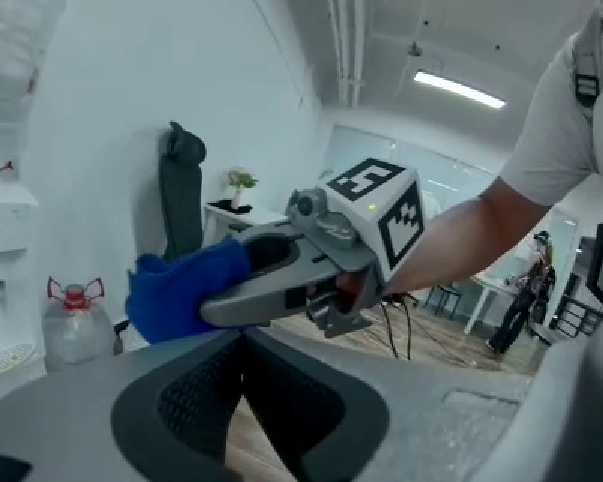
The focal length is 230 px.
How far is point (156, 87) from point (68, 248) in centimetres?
79.0

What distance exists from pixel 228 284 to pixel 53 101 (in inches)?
32.68

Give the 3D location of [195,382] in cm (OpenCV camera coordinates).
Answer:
(-3.5, 5.3, 7.1)

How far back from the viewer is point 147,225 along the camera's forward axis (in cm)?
96.1

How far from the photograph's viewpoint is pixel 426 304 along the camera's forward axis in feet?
12.560

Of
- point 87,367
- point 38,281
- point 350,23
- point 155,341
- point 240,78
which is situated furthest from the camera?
point 350,23

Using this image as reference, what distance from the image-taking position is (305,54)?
7.447 ft

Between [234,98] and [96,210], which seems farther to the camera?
[234,98]

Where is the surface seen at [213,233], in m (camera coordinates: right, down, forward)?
(-0.622, -0.045, 1.530)

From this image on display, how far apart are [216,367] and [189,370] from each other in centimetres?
1.8

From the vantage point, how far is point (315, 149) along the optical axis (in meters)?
4.133

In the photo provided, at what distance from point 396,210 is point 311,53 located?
331.1 centimetres

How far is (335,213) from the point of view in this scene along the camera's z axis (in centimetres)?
20.2

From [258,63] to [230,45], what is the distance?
446mm

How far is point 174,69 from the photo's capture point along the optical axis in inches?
29.75

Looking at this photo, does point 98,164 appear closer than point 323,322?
No

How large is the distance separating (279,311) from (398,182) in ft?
0.459

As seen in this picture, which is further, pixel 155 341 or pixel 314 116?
pixel 314 116

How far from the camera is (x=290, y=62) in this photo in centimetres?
194.0

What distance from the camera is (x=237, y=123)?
1.460 meters

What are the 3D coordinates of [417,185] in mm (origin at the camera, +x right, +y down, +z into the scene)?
(105, -46, 195)

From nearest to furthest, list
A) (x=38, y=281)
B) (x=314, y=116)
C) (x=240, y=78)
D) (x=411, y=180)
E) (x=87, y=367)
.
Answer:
(x=87, y=367), (x=411, y=180), (x=38, y=281), (x=240, y=78), (x=314, y=116)

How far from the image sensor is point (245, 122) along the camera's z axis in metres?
1.550
